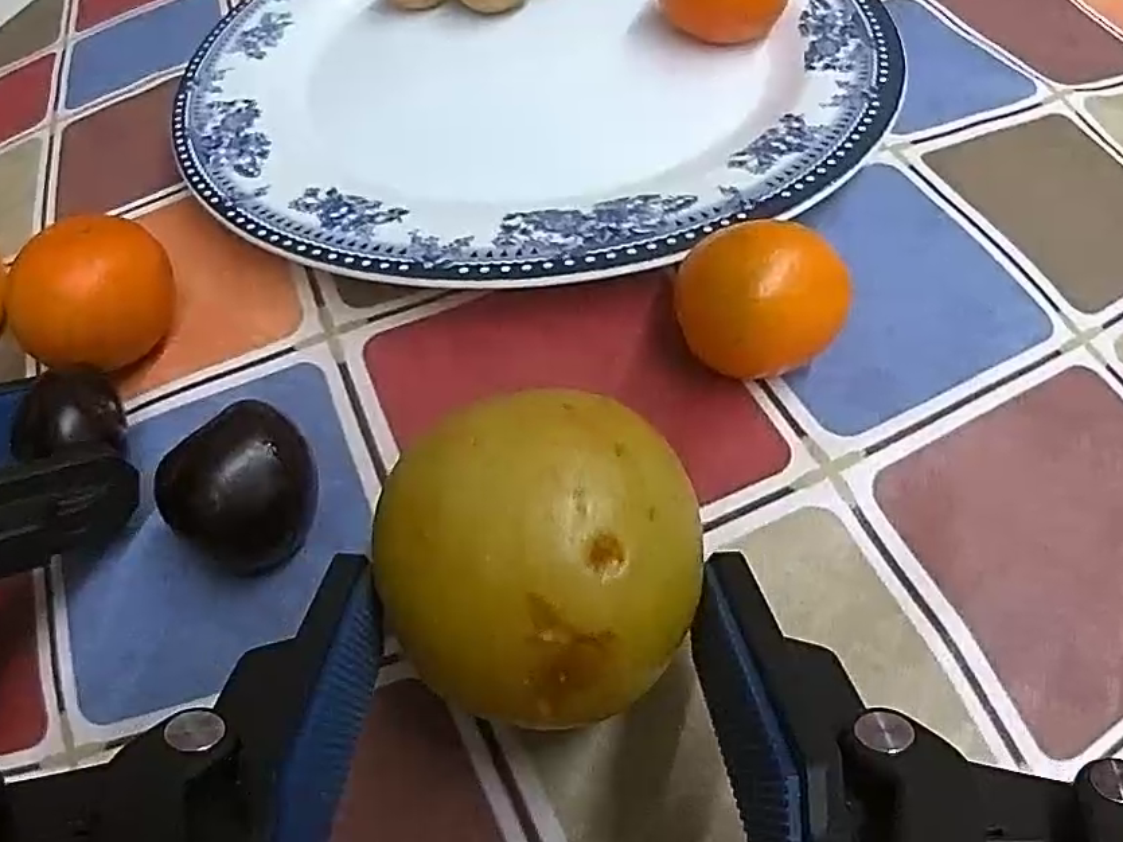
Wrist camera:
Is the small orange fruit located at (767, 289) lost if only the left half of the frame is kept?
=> Yes.
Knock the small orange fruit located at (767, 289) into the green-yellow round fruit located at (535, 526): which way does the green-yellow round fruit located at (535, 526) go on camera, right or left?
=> Left.
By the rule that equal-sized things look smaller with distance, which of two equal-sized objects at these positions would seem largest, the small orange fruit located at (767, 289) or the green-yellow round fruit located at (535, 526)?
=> The green-yellow round fruit.
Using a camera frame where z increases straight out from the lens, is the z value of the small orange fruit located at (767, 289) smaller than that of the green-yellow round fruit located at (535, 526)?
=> No.
